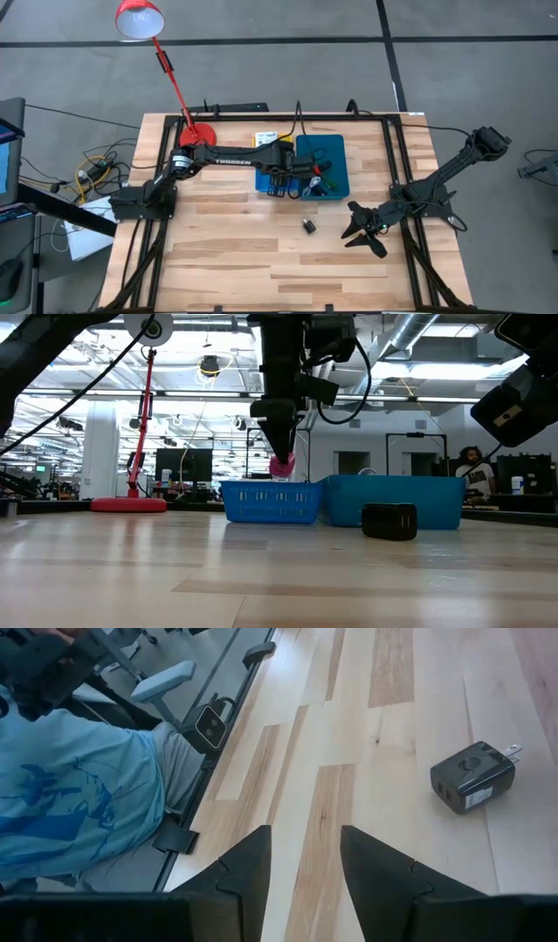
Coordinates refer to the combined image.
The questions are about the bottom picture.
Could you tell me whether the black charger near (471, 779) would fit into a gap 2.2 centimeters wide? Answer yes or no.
no
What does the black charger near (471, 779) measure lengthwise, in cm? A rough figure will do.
About 7 centimeters, I think.
